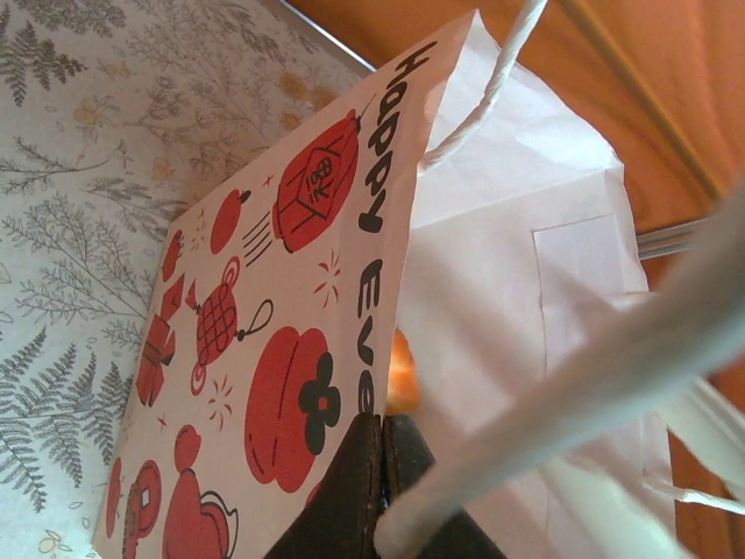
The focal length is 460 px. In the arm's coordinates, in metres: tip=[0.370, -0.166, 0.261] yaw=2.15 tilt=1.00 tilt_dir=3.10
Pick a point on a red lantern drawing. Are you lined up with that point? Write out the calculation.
Red lantern drawing: pixel (218, 331)
Spot straight below the gripper: (105, 421)
Offset right in the picture ≈ 0.012 m
Offset up in the picture ≈ 0.040 m
Picture right, in the arm's axes = (cos(yaw), sin(yaw)) = (cos(2.15), sin(2.15)) = (-0.547, 0.837)
Picture up, in the arm's axes = (-sin(yaw), cos(yaw)) = (-0.837, -0.547)
Move = offset right × picture right + offset up × picture up = 0.012 × (-0.547, 0.837) + 0.040 × (-0.837, -0.547) = (-0.040, -0.012) m
Target = tip + move = (0.370, -0.166) + (-0.040, -0.012) = (0.330, -0.178) m
Distance to move = √((-0.040)² + (-0.012)²) = 0.042 m
Lined up (within 0.02 m)? 0.042 ≥ 0.02, so no
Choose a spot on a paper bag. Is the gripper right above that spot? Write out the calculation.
Paper bag: pixel (272, 320)
Spot straight below the gripper: (105, 421)
Offset right in the picture ≈ 0.012 m
Offset up in the picture ≈ 0.037 m
Picture right, in the arm's axes = (cos(yaw), sin(yaw)) = (cos(2.15), sin(2.15)) = (-0.547, 0.837)
Picture up, in the arm's axes = (-sin(yaw), cos(yaw)) = (-0.837, -0.547)
Move = offset right × picture right + offset up × picture up = 0.012 × (-0.547, 0.837) + 0.037 × (-0.837, -0.547) = (-0.038, -0.010) m
Target = tip + move = (0.370, -0.166) + (-0.038, -0.010) = (0.332, -0.176) m
Distance to move = √((-0.038)² + (-0.010)²) = 0.039 m
Lined up (within 0.02 m)? 0.039 ≥ 0.02, so no
